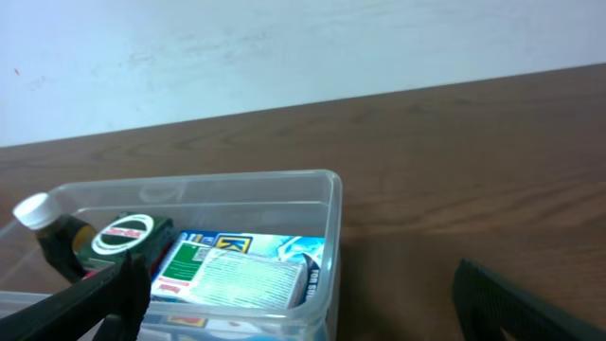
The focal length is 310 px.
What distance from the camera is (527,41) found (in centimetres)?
50.1

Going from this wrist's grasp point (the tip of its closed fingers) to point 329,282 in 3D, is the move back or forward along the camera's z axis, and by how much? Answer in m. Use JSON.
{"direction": "forward", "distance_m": 0.099}

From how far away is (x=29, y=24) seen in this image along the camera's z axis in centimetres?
59.4

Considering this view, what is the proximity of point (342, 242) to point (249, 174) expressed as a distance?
0.121 meters

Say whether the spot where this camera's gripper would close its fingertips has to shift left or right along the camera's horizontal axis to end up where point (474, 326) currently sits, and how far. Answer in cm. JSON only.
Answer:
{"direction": "right", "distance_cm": 4.8}

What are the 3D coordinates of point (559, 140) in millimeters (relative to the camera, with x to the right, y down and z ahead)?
(322, -36, 379)

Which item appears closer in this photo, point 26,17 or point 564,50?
point 564,50

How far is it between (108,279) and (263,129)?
1.647 feet

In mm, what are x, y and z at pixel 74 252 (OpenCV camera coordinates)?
(-215, 79, 289)

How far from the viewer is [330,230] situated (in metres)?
0.213

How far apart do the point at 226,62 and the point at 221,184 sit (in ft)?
1.207

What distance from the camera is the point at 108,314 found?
0.076 metres

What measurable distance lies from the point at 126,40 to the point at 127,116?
175 millimetres

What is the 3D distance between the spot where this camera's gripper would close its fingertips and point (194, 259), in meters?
0.200

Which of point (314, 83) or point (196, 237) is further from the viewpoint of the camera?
point (314, 83)

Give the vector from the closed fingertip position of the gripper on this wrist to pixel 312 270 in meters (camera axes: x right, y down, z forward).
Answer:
(0.011, 0.051, 0.166)

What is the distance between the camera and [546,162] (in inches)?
13.90

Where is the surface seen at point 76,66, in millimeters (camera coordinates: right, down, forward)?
(-466, -213, 632)

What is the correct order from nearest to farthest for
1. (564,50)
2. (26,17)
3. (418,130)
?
(418,130) < (564,50) < (26,17)

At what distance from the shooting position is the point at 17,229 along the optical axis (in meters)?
0.302

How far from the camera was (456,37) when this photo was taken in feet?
1.674

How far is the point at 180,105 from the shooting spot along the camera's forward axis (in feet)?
2.136

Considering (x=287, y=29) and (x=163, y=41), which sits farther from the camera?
(x=163, y=41)

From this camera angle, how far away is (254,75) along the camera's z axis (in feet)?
1.941

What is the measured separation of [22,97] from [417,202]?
34.13 inches

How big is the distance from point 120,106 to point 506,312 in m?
0.768

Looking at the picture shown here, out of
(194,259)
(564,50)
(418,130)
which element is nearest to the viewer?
(194,259)
